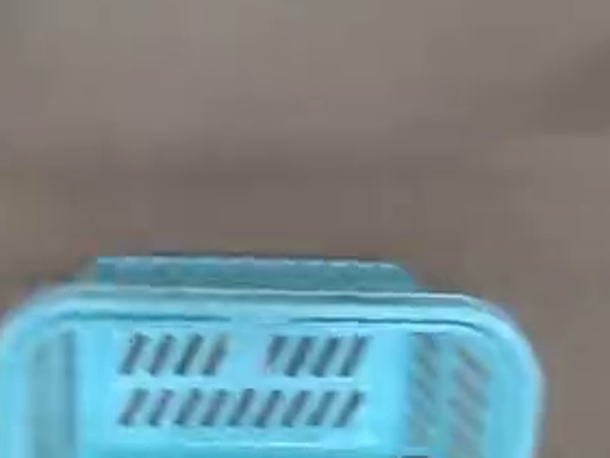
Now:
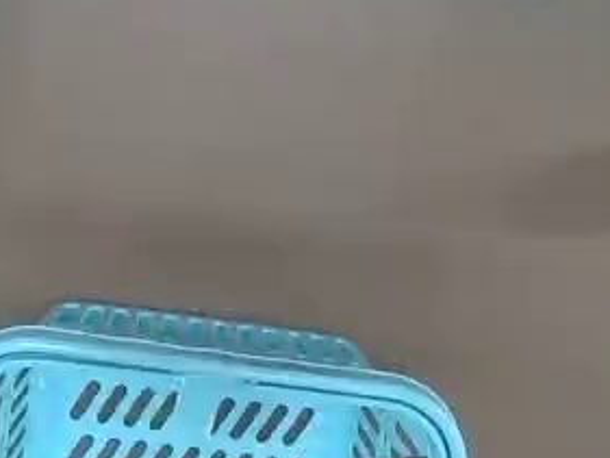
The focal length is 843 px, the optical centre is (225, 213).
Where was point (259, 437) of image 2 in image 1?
[315, 372]
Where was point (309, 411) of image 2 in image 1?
[363, 340]
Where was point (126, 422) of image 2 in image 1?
[178, 371]
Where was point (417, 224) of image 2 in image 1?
[456, 137]
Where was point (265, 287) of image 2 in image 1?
[305, 220]
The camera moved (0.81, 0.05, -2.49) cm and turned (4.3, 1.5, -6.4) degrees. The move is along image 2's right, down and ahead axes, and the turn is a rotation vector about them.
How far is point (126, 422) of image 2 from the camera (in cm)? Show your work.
Match in image 1: (178, 371)
Lens distortion: small
Corrected for the turn = (178, 371) rotated by (-4.3, -1.5, 6.4) degrees = (134, 430)
Parallax in x = 134 - 126 = 8 px, too small to triangulate
Depth by eye ~ 68.2 cm
